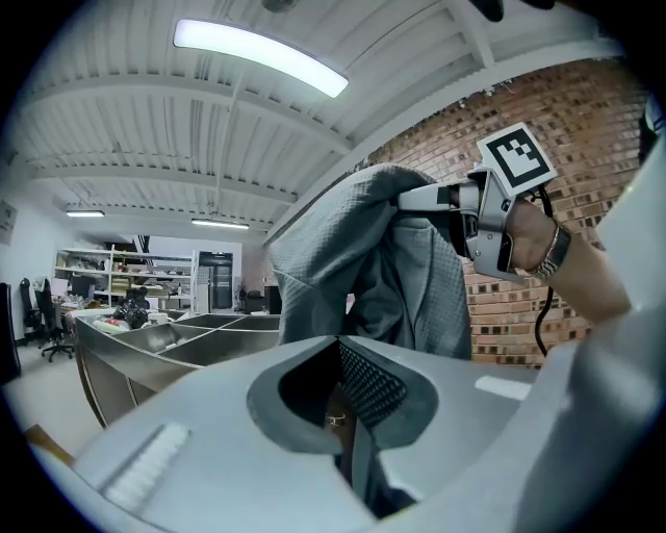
viewer distance to point (x=381, y=382): 6.2 centimeters.
point (x=369, y=367) observed depth: 7.0 centimeters.
point (x=329, y=345) z distance from camera: 9.3 centimeters.
point (x=369, y=367)–point (x=381, y=382) distance: 1.0 centimeters.
